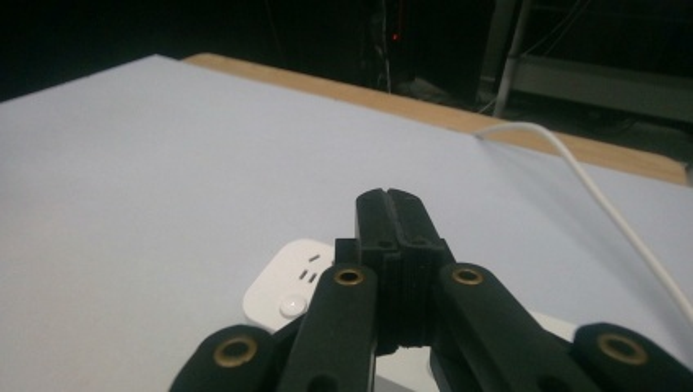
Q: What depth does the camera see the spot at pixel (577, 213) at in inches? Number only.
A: 12.1
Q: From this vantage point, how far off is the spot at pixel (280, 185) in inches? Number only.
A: 13.4
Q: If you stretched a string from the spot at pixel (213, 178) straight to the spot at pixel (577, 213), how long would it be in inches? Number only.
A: 13.2
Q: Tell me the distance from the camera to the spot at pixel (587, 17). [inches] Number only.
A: 63.7
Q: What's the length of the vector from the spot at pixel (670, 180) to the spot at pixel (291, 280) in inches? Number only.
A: 16.1
